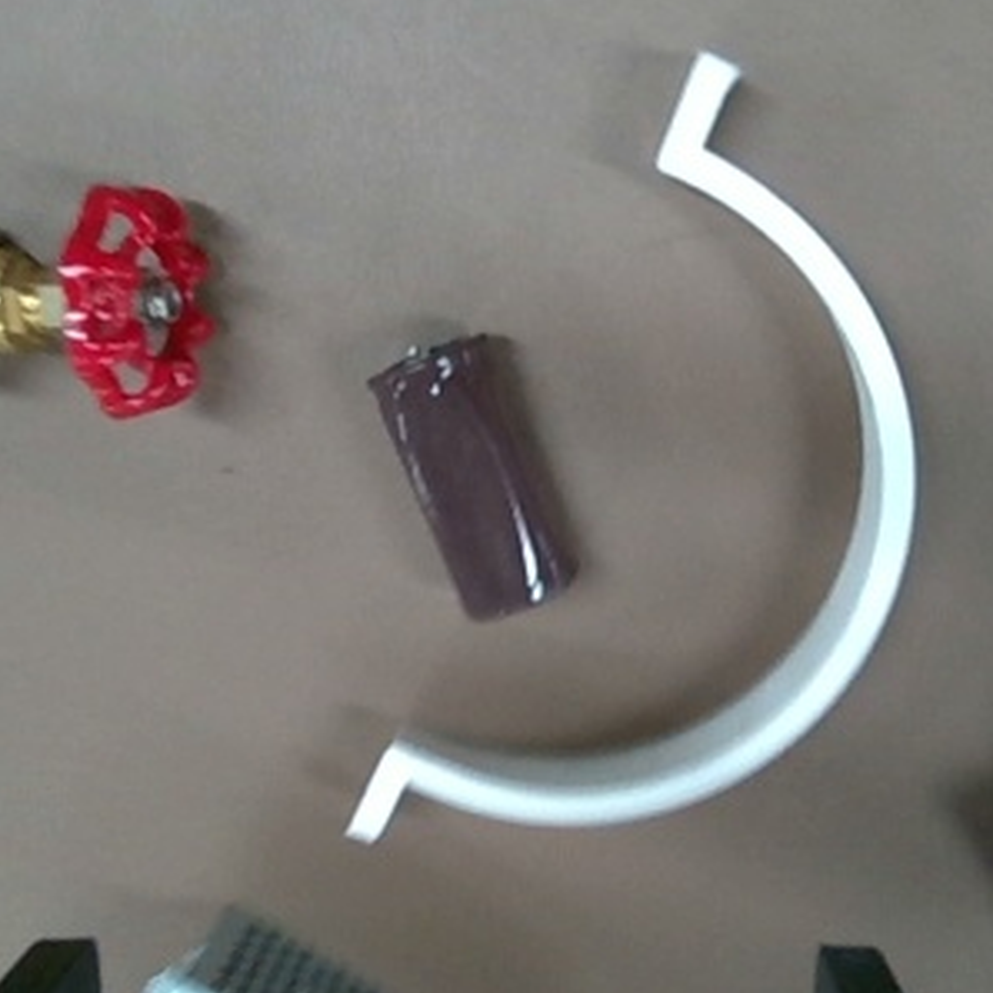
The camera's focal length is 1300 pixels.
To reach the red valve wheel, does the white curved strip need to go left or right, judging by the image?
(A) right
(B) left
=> (B)
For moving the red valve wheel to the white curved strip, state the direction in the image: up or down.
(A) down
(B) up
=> (A)
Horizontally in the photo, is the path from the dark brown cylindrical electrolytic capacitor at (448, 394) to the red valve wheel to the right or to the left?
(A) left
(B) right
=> (A)
